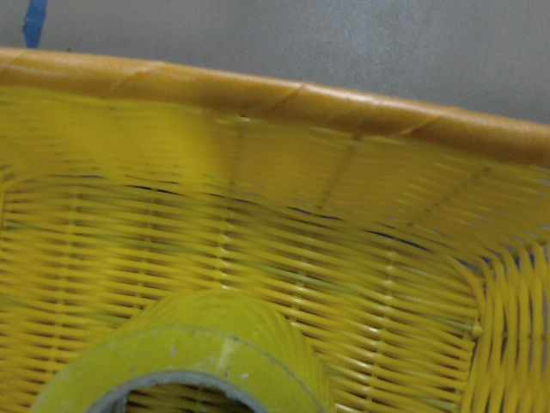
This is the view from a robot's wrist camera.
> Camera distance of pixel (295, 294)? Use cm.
17.2
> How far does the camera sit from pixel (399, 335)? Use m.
0.169
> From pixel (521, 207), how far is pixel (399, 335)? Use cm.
7.2
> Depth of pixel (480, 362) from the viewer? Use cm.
16.3
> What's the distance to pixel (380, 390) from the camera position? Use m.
0.169
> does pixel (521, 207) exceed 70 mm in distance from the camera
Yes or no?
yes
